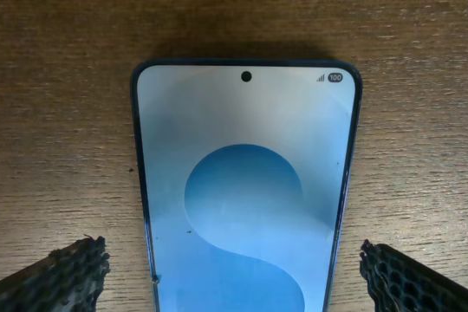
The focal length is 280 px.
In the image from the wrist camera, what shift lines the gripper up on the phone at (246, 121)? Answer in a sentence.
The offset is 0.3 cm to the right and 4.1 cm up.
Still short of the phone at (246, 121) after the jaws advance 3 cm straight ahead?
no
